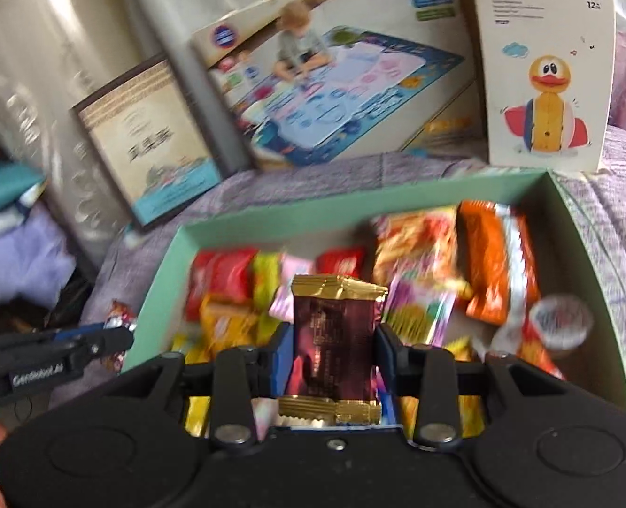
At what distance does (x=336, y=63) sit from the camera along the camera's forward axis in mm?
352

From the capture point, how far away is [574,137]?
276 millimetres

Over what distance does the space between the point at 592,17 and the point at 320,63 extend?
0.969 ft

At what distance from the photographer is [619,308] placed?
0.650 feet

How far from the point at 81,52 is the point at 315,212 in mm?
439

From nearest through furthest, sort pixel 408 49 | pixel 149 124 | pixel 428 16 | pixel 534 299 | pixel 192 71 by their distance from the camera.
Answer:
1. pixel 534 299
2. pixel 428 16
3. pixel 408 49
4. pixel 192 71
5. pixel 149 124

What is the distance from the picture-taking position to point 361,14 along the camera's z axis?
305 mm

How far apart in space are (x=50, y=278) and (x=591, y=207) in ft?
1.981

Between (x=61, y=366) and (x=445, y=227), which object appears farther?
(x=445, y=227)

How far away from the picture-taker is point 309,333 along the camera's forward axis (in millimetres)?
141

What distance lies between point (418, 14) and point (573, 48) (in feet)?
0.539

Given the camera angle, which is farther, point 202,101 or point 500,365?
point 202,101

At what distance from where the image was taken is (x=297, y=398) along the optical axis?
5.17 inches

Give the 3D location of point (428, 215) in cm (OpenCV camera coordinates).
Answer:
(9.8, -3.3, 28.4)

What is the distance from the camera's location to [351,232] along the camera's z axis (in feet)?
1.106

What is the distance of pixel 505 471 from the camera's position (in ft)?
0.135

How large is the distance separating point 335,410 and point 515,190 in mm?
251

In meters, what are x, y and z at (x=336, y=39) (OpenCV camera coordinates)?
(0.023, -0.235, 0.331)

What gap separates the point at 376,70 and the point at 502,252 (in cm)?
24.4

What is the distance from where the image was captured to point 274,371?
0.101 m

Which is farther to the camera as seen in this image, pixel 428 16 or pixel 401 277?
pixel 428 16

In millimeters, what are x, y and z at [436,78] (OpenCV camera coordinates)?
(139, -200, 343)

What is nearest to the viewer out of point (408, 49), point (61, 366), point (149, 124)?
point (61, 366)
